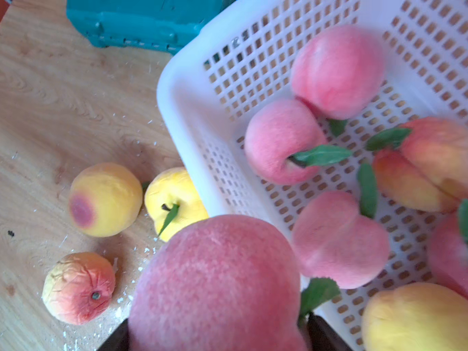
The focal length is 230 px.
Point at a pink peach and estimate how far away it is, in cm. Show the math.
Position in the image: (283, 132)
Opposite edges: (263, 108), (304, 180)
Apparent size = sqrt((304 - 263)^2 + (180 - 108)^2) = 83 px
Real size: about 7.2 cm
Depth = focal length * real size / apparent size = 230 * 7.2 / 83 = 20.0 cm
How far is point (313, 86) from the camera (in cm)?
20.6
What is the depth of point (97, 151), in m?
0.339
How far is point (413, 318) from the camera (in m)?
0.153
